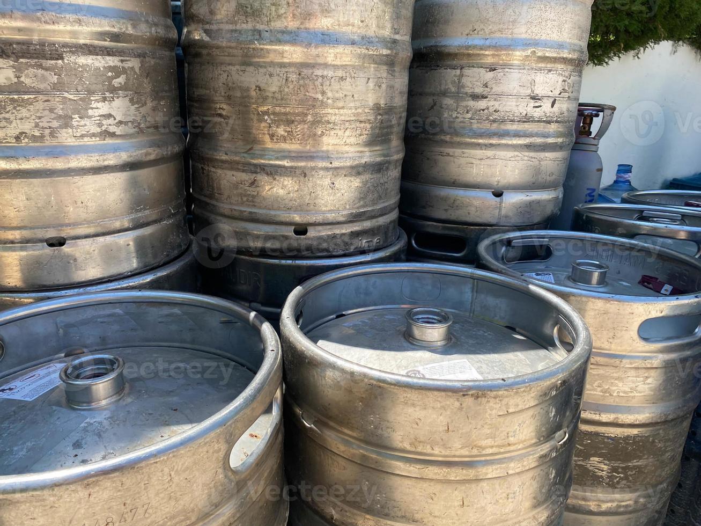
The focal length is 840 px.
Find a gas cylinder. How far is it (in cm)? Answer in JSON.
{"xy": [584, 161], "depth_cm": 197.1}
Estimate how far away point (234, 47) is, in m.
1.292
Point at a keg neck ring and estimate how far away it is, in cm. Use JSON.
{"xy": [93, 381], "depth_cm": 99.8}
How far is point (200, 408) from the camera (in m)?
1.030
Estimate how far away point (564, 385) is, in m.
1.017
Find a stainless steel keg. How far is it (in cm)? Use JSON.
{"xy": [280, 276], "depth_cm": 138.5}
